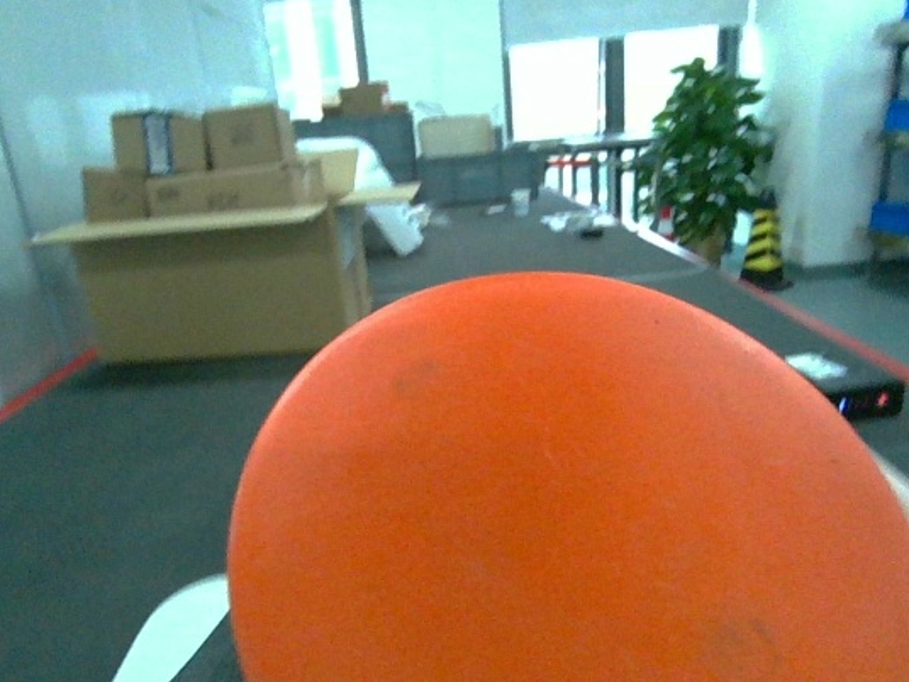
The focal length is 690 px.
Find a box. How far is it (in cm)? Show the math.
Pixel: (246, 134)
Edges: (208, 141), (292, 130)
Size in the image = √((292 - 208)² + (141 - 130)²) = 85 px
Actual size ≈ 14.8 cm
Depth = focal length · actual size / size in the image = 690 · 14.8 / 85 = 120.1 cm
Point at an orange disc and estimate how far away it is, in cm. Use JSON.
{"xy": [552, 525], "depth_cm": 6.2}
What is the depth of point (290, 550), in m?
0.067
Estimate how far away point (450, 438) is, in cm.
6.7
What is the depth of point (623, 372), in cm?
6.9
